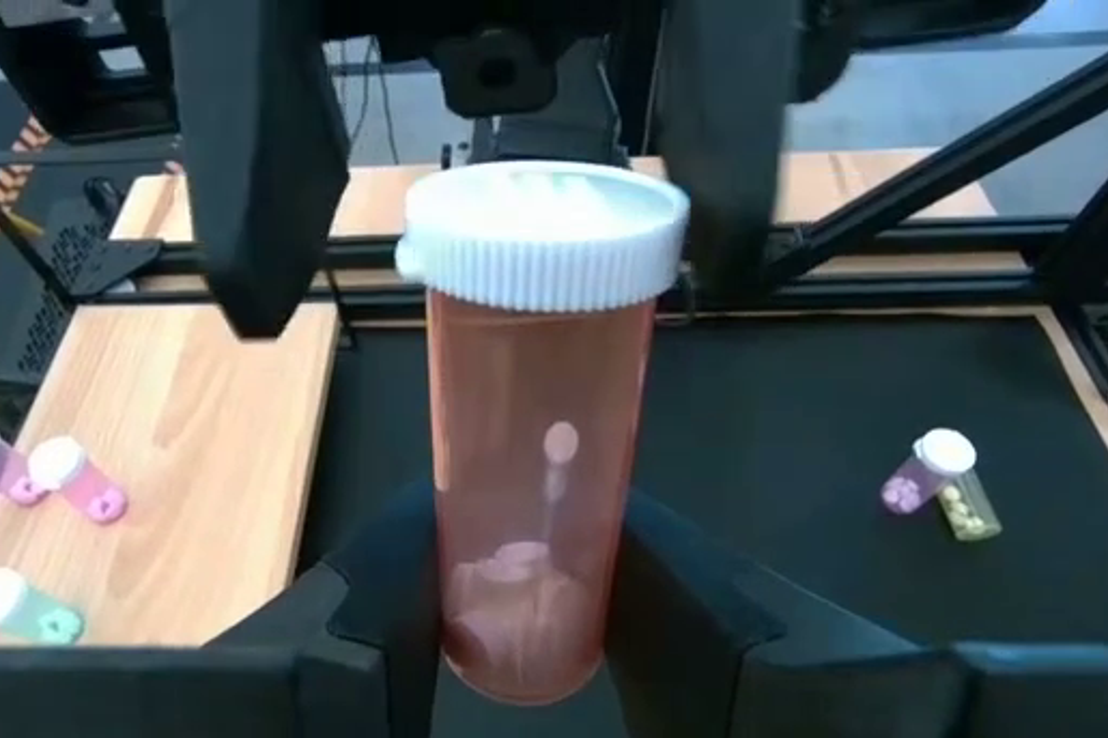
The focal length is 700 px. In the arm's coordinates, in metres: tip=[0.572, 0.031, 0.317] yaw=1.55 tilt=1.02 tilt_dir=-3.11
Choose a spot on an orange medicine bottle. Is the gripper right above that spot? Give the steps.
Orange medicine bottle: pixel (528, 474)
Going straight down, the gripper lands at: (519, 515)
Error right in the image ≈ 0.001 m
Error up in the image ≈ -0.015 m (measured parallel to the ground, though from here the point appears above the landing spot)
Image right, in the arm's axes = (cos(yaw), sin(yaw)) = (cos(1.55), sin(1.55)) = (0.021, 1.000)
Image up, in the arm's axes = (-sin(yaw), cos(yaw)) = (-1.000, 0.021)
Move = error right · image right + error up · image up = 0.001 · (0.021, 1.000) + (-0.015) · (-1.000, 0.021) = (0.015, 0.001) m
Target = tip + move = (0.572, 0.031) + (0.015, 0.001) = (0.587, 0.032) m
Length of the move = √(0.015² + 0.001²) = 0.015 m
Lined up (within 0.02 m)? 0.015 < 0.02, so yes
